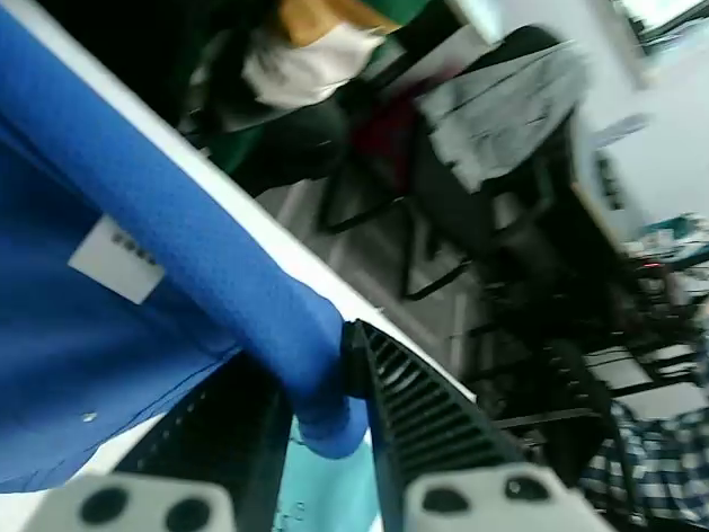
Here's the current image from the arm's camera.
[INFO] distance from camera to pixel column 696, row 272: 176.0 centimetres
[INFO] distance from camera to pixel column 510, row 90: 173.1 centimetres
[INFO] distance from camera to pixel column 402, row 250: 206.7 centimetres
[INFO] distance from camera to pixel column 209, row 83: 74.9 centimetres
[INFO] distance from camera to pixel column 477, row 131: 183.7 centimetres
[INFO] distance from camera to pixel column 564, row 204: 189.1 centimetres
